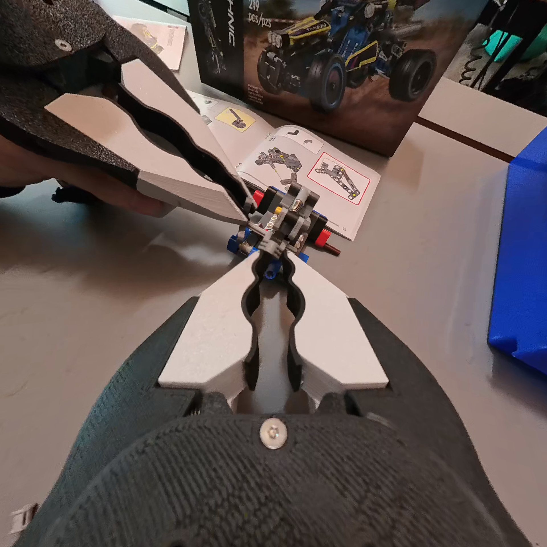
[request] From this vantage point, how far off is the booklet near (310, 165)?
A: 4 inches
B: 9 inches
[reply] B: 9 inches
[request] Which is further into the scene, pixel (200, 491) or pixel (477, 320)?
A: pixel (477, 320)
B: pixel (200, 491)
[reply] A: pixel (477, 320)
[request] distance the assembly near (293, 213) and the light grey ribbed connector near (271, 247)
Report lengths in inches. Round it.
[reply] 1 inch
